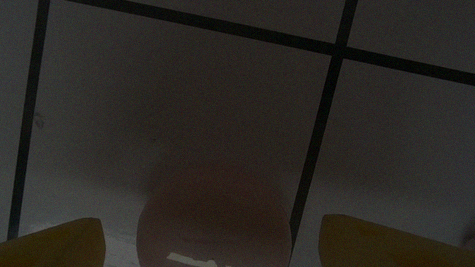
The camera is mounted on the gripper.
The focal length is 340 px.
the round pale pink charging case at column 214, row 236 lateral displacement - Right 1 millimetre.
